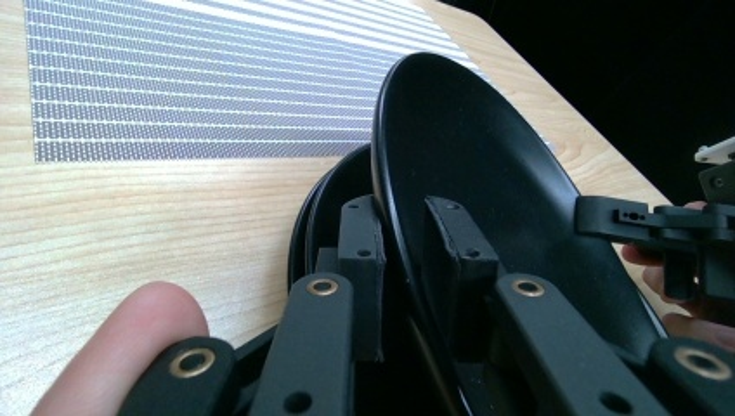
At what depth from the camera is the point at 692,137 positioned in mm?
991

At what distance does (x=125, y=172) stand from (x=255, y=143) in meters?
0.070

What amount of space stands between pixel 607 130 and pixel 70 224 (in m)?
1.345

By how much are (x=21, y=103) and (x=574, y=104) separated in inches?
54.41

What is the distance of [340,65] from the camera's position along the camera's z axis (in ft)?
1.074

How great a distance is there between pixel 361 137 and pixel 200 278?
155 millimetres

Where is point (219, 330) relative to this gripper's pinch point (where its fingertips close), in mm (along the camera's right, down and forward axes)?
(-67, 40, 32)

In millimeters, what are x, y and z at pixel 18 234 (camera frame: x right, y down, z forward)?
(-127, 10, 135)

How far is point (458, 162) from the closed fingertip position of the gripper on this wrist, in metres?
0.093

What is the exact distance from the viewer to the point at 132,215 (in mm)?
159

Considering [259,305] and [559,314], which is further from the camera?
[259,305]

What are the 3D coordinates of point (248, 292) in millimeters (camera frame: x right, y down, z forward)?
(-51, 36, 161)

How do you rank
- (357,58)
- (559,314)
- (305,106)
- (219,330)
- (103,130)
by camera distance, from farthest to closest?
(357,58) > (305,106) > (103,130) > (219,330) > (559,314)

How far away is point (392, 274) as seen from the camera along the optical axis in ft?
0.289

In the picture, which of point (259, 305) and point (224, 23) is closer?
point (259, 305)

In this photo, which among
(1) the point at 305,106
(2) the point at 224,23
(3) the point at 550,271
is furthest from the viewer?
(2) the point at 224,23

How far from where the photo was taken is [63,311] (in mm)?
127

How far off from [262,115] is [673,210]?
0.256m

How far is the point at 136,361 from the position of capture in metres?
0.056

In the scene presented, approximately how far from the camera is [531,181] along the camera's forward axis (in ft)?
0.744

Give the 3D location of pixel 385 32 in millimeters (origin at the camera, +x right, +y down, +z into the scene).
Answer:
(21, -201, 429)

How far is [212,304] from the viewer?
15.1cm

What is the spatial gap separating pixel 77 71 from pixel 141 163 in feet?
0.224

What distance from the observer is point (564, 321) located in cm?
6.0

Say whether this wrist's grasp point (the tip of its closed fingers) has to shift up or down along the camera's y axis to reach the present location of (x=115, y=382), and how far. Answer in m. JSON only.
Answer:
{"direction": "down", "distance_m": 0.017}

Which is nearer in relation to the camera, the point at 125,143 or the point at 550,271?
the point at 125,143

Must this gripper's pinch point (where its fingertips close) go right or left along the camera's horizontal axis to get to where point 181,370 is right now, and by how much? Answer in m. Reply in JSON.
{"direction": "left", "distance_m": 0.037}
